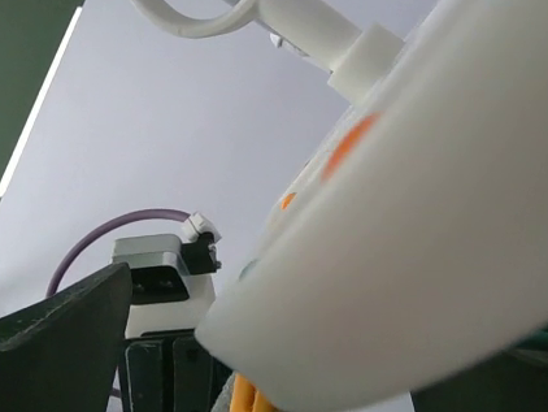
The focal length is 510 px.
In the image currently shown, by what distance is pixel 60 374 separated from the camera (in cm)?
10.0

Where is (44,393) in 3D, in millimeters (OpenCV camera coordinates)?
(-43, 35, 94)

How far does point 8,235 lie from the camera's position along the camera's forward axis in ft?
3.093

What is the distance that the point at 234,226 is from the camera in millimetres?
844

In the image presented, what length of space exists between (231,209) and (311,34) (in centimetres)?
69.9

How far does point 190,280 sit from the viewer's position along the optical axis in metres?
0.314

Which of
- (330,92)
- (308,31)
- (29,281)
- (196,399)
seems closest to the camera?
(308,31)

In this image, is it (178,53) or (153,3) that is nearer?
(153,3)

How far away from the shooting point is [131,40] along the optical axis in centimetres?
78.6

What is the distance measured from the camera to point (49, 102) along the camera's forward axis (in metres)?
0.837

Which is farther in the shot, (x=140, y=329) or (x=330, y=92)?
(x=330, y=92)

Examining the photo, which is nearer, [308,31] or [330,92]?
[308,31]

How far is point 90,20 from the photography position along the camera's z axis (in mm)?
785

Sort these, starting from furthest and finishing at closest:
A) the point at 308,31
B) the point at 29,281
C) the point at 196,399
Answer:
1. the point at 29,281
2. the point at 196,399
3. the point at 308,31

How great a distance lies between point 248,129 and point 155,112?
156 mm

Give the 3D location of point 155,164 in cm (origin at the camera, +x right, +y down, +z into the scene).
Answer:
(-19.7, -6.9, 83.4)

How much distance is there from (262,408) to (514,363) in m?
0.109

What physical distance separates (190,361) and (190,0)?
2.046ft

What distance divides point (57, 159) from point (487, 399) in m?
0.897

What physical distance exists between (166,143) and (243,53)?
0.192 metres

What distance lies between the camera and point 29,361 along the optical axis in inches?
3.47

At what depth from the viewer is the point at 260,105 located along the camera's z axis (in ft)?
2.586

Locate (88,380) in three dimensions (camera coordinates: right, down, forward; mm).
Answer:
(-41, 39, 113)
